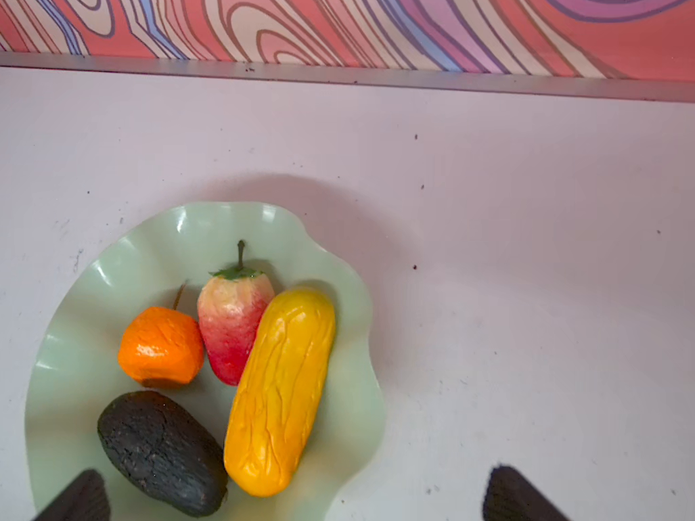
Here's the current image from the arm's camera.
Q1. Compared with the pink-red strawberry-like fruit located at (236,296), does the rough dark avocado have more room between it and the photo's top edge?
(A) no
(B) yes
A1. B

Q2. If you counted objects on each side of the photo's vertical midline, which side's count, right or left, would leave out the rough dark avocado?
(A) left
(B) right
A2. B

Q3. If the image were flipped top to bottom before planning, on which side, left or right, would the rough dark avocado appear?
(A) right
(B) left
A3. B

